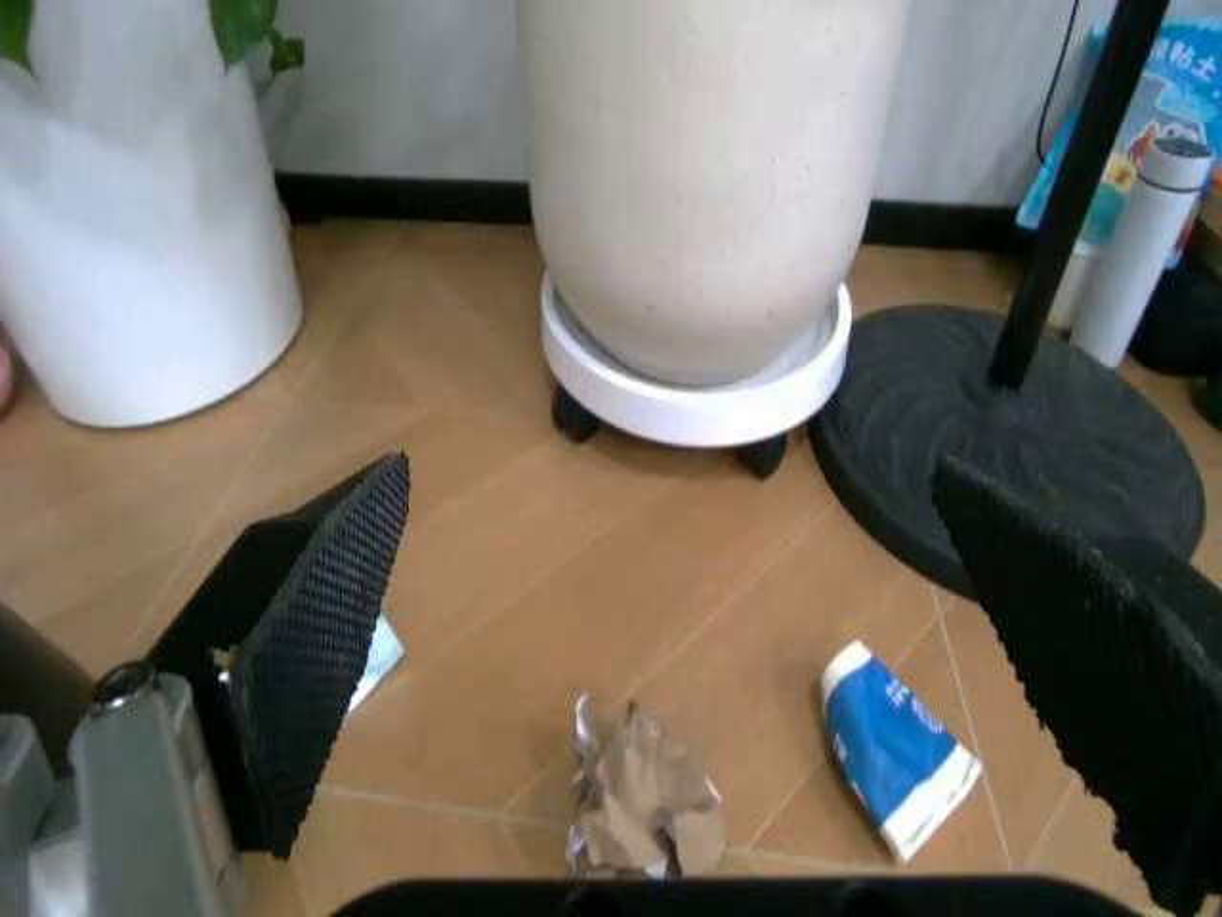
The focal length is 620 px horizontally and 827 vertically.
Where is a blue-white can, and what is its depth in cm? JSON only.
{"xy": [896, 736], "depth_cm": 48.4}
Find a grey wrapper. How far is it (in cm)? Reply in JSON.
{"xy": [640, 803], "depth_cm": 43.4}
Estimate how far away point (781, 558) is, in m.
0.663
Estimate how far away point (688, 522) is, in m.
0.696
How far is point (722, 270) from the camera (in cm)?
58.5
